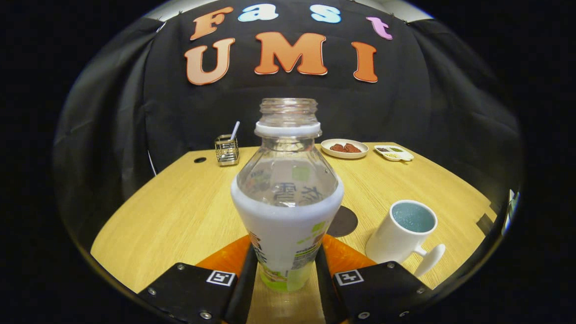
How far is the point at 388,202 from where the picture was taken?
308 mm

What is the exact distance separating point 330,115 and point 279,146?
0.727 metres

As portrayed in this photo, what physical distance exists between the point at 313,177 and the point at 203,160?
580mm

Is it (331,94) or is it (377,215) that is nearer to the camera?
(377,215)

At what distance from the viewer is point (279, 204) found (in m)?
0.068

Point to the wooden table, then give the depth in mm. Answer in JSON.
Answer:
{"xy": [174, 219], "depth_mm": 258}

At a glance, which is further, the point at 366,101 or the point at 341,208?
the point at 366,101

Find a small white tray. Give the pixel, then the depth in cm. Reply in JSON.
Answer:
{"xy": [394, 153], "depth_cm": 57.0}

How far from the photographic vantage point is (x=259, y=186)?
0.243 feet

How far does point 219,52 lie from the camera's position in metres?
0.541

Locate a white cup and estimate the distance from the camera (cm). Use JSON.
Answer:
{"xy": [401, 236], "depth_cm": 13.6}

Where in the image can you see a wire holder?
[226, 150]

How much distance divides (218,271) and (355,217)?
0.273 m

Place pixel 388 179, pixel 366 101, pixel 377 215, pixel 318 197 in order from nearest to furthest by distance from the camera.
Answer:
pixel 318 197
pixel 377 215
pixel 388 179
pixel 366 101

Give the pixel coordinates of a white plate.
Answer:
[344, 149]

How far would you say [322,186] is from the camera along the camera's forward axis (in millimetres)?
76

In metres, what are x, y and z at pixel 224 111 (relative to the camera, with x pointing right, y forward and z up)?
(-0.288, 0.672, 0.270)

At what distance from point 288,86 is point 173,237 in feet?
2.410

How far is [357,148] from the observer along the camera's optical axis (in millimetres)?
592

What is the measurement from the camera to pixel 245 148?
0.668 metres

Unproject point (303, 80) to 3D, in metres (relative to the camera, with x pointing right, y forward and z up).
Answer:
(0.071, 0.648, 0.422)

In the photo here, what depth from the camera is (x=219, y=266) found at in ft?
0.256

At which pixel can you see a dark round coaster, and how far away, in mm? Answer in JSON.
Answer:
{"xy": [344, 221], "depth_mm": 267}
